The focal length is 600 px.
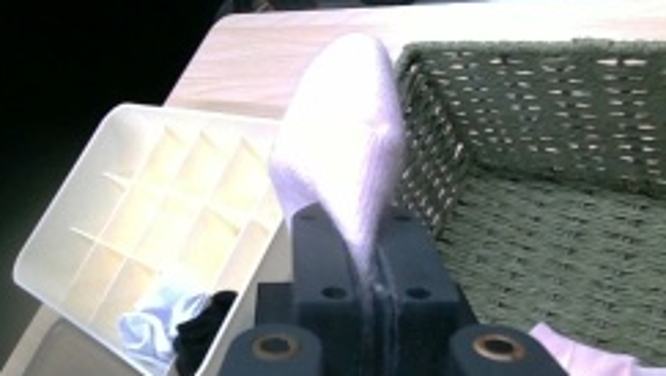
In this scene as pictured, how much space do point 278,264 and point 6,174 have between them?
1130mm

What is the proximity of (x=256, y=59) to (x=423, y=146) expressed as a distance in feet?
1.060

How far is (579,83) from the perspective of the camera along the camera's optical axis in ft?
0.977

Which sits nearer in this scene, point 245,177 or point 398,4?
point 245,177

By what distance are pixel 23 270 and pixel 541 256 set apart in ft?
1.452

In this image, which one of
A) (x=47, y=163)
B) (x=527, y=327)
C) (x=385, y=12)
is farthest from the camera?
(x=47, y=163)

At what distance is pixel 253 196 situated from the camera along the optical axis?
49.3 cm

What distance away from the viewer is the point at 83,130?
1400 millimetres

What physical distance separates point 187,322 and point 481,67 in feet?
0.787

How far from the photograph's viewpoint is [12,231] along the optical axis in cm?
129.7

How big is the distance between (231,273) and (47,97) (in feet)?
3.590

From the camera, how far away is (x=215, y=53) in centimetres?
68.4

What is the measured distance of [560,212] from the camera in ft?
1.192

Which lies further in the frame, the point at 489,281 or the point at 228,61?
the point at 228,61

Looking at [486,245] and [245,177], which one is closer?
[486,245]

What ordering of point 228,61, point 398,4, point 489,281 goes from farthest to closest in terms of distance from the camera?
point 398,4 → point 228,61 → point 489,281

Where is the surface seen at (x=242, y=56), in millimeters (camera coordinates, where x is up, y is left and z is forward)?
(143, 100, 651)

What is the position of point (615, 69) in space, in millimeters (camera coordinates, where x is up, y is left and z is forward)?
(53, -127, 278)

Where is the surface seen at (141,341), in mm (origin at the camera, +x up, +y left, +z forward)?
(-108, 135, 406)

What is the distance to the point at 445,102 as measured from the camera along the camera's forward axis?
0.370 m

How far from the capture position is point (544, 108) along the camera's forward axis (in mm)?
329

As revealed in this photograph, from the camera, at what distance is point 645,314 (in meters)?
0.311

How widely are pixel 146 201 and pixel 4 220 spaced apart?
93.7 centimetres
